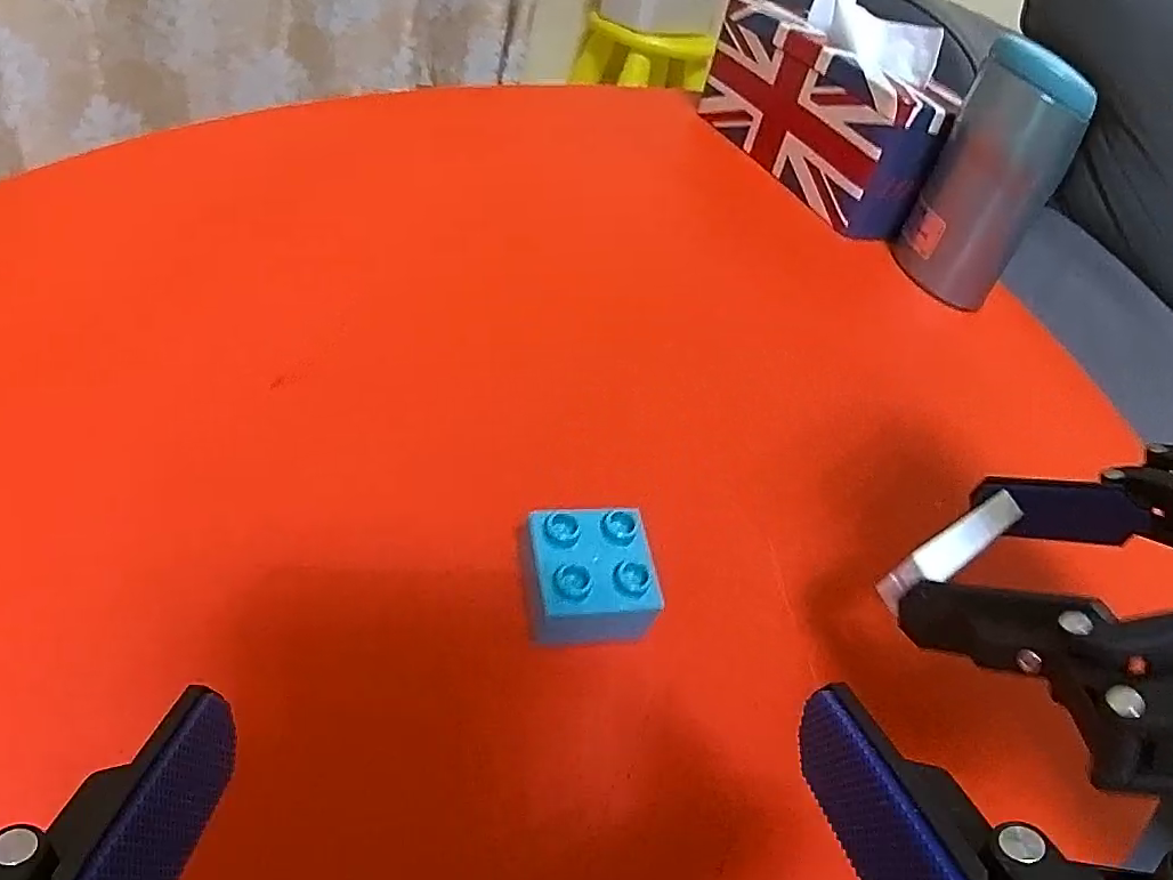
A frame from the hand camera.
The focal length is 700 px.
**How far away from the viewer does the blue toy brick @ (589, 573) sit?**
174 millimetres

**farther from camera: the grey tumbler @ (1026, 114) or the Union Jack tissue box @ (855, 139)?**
the Union Jack tissue box

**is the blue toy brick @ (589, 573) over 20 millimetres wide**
yep

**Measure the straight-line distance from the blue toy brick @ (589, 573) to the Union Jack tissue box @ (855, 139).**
310 millimetres

